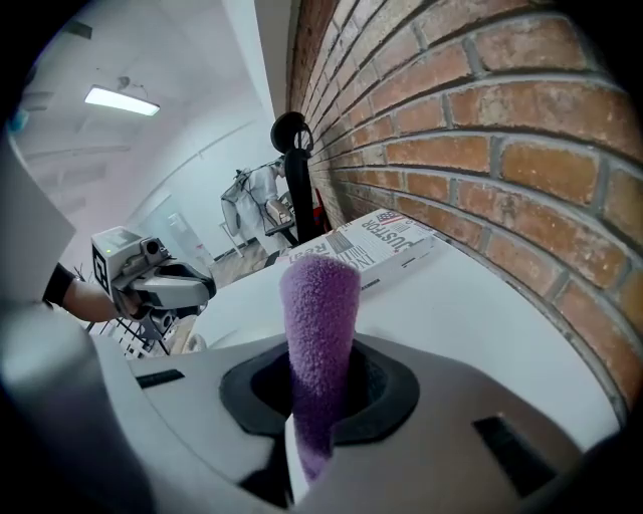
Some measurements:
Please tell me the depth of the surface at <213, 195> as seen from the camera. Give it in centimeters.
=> approximately 249.0 centimeters
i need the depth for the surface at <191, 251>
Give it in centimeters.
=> approximately 290.4 centimeters
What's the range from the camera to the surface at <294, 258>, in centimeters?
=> approximately 31.2 centimeters
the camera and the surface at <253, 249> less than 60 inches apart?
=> no
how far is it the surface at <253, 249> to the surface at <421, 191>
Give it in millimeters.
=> approximately 3154 millimeters
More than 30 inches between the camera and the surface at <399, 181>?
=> no
